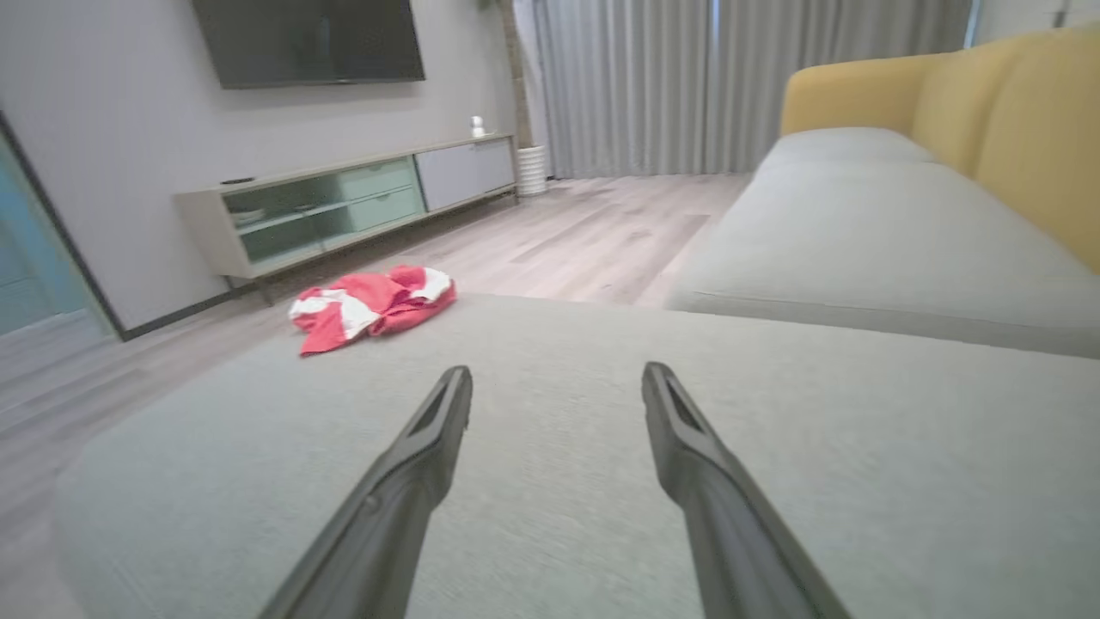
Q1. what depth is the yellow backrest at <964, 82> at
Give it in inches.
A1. 50.4in

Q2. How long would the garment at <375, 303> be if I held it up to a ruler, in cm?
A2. 22.1cm

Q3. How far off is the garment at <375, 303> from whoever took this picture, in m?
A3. 0.520m

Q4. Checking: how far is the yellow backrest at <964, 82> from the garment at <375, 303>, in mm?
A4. 1901mm

